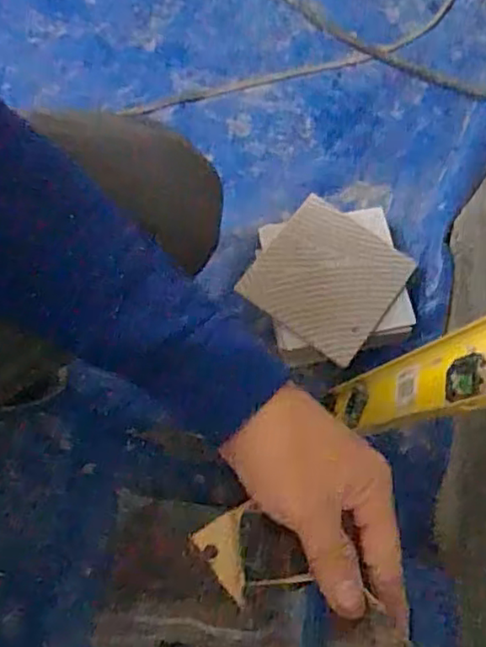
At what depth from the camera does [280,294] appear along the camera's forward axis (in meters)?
0.702

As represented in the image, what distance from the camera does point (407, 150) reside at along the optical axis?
81.3 centimetres

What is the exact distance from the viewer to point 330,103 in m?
0.834

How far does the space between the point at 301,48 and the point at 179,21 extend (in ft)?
0.574

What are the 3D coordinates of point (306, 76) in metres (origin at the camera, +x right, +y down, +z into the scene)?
(0.089, -0.342, 0.841)

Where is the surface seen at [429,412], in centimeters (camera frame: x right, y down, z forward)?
(14.1, 6.5, 45.9)

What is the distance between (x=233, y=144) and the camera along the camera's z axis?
2.669ft

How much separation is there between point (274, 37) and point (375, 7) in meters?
0.161

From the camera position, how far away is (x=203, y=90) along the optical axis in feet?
2.756

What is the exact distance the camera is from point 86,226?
1.491 ft

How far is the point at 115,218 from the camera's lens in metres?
0.456

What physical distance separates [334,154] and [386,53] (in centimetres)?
18.6

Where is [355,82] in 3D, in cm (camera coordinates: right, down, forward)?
(15.7, -33.8, 84.0)

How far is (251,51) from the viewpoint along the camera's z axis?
0.874m

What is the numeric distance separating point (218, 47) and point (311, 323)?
1.478ft

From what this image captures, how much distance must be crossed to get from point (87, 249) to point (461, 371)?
10.79 inches

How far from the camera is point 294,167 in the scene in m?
0.803

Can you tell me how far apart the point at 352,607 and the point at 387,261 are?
1.400ft
